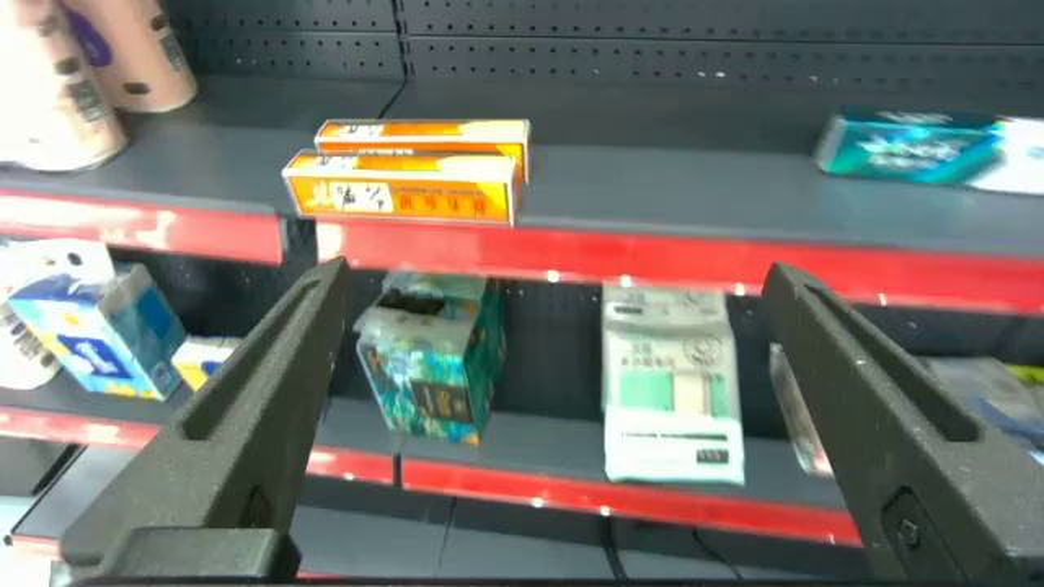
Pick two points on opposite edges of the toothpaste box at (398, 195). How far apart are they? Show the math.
Real size ≈ 5.0 cm
Opposite edges: (398, 217), (400, 157)
Size in the image = √((400 - 398)² + (217 - 157)²) = 60 px
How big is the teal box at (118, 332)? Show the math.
Real size ≈ 23.1 cm
Opposite edges: (65, 274), (171, 391)
Size in the image = √((171 - 65)² + (391 - 274)²) = 158 px
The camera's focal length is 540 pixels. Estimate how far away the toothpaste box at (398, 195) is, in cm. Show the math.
Distance from the camera = focal length × real size / size in the image = 540 × 5.0 / 60 = 45.0 cm
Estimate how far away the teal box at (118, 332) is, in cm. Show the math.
Distance from the camera = focal length × real size / size in the image = 540 × 23.1 / 158 = 78.9 cm
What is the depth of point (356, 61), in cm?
70.8
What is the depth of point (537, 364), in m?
0.876
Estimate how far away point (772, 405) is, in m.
0.793
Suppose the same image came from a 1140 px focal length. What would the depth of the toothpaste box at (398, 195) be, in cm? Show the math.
Distance from the camera = focal length × real size / size in the image = 1140 × 5.0 / 60 = 95.0 cm
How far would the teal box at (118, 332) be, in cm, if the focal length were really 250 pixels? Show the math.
Distance from the camera = focal length × real size / size in the image = 250 × 23.1 / 158 = 36.6 cm
